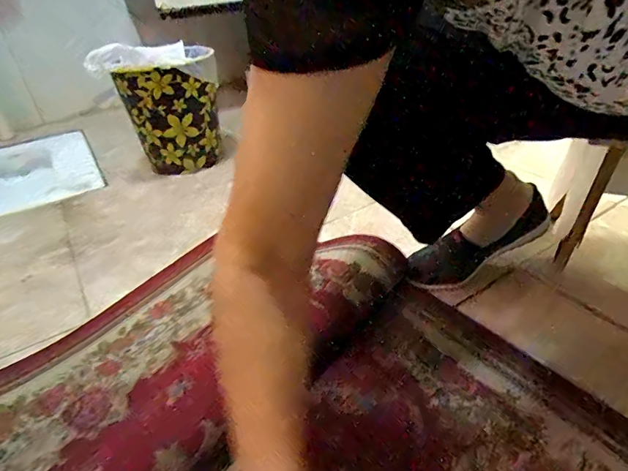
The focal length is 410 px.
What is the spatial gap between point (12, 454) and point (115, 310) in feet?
0.765

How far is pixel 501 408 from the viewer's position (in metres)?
0.460

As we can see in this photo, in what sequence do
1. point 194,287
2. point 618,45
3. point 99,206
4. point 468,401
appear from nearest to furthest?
point 618,45 → point 468,401 → point 194,287 → point 99,206

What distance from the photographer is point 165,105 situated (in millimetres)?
940

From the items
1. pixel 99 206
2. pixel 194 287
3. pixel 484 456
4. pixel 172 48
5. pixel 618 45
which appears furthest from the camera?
pixel 172 48

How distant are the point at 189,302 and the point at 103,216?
408 mm

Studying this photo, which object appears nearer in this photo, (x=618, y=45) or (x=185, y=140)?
(x=618, y=45)

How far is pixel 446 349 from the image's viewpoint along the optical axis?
0.518 meters

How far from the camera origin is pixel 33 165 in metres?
1.319

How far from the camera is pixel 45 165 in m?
1.350

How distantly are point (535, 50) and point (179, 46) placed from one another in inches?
41.10

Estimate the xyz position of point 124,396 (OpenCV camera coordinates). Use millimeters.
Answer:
(-219, 186, 469)

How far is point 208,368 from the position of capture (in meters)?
0.463

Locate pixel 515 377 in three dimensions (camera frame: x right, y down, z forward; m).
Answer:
(0.241, 0.169, 0.486)

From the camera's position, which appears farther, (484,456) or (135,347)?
(135,347)

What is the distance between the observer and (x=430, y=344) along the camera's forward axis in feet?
1.712

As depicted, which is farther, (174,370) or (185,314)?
(185,314)

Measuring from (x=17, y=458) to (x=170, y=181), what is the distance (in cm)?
70.0

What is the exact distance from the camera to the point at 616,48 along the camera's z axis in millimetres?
200

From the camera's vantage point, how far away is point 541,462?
40.9cm

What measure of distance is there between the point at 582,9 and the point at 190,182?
0.929 metres

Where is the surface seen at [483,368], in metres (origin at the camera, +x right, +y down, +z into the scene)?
(0.207, 0.162, 0.498)

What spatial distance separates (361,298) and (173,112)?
26.30 inches
